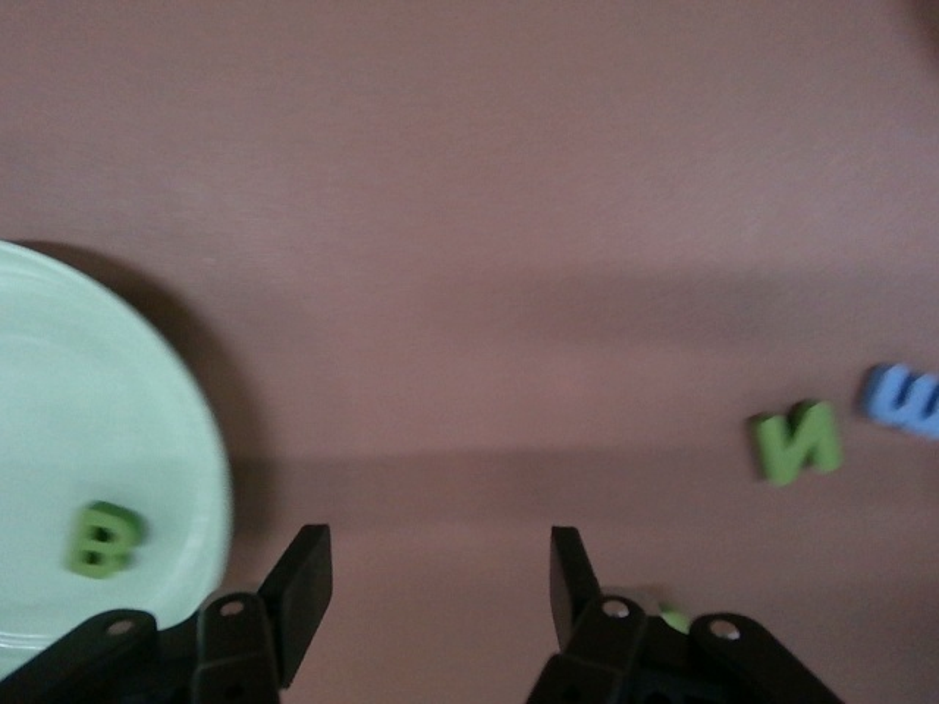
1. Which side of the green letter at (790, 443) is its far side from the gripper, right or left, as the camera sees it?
right
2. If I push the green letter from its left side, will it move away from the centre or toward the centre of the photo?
away from the centre
